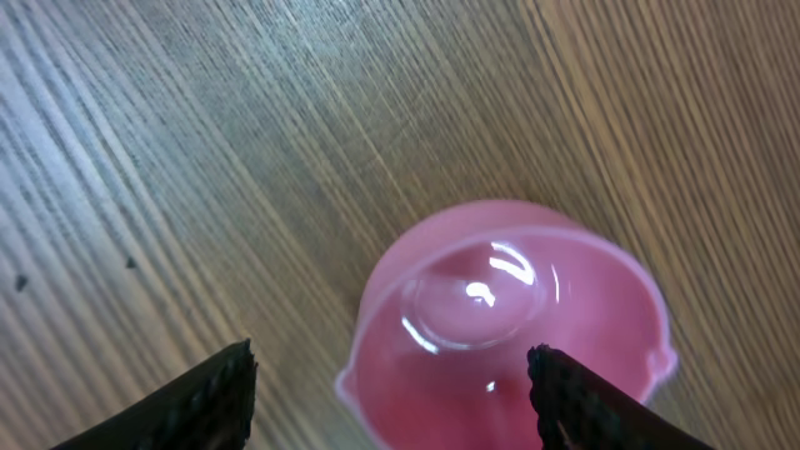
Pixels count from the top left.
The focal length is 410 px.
Is the pink scoop at (498, 281) on the left or right of the gripper as seen in the photo?
right
How far forward, along the gripper's axis, is the pink scoop at (498, 281) from the tips of the jaws? (Unit: metres) Number only.
0.035
